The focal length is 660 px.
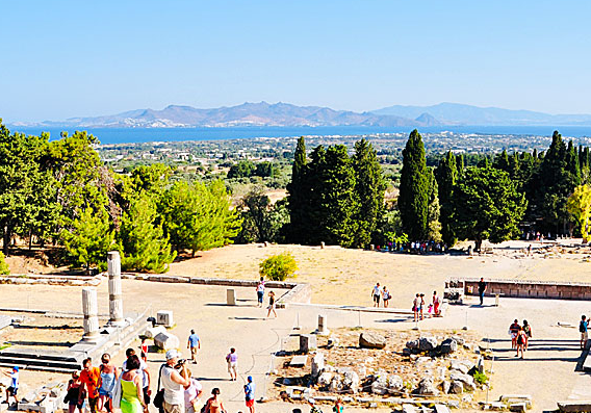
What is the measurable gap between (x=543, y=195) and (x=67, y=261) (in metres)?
48.5

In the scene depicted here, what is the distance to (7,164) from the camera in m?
36.2

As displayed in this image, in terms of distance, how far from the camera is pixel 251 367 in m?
21.0

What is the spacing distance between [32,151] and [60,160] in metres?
2.90

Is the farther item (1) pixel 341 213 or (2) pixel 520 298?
(1) pixel 341 213

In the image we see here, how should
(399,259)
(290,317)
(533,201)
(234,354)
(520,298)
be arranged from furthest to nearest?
(533,201) > (399,259) > (520,298) > (290,317) > (234,354)

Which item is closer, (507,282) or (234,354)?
(234,354)

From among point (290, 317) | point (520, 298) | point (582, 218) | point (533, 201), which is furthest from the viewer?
point (533, 201)

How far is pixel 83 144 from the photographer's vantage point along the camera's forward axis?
41.9m

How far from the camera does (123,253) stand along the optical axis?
36080mm

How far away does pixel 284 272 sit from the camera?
34662 millimetres

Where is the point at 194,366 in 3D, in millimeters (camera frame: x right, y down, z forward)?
(-3161, 5013, 20903)

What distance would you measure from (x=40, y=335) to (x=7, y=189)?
564 inches

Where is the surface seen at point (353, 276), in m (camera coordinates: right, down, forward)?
(3.47, 4.17, 39.37)

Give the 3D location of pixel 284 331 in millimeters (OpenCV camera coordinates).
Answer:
(-403, 4753, 25245)

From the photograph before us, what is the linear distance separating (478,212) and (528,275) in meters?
12.0

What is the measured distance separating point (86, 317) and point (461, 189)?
36.3 metres

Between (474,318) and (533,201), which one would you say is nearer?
(474,318)

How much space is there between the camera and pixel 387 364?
835 inches

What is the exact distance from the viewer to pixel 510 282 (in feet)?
110

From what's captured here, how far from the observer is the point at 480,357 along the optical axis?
22113 millimetres

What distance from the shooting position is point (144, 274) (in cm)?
3592

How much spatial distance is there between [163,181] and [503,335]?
87.0 ft
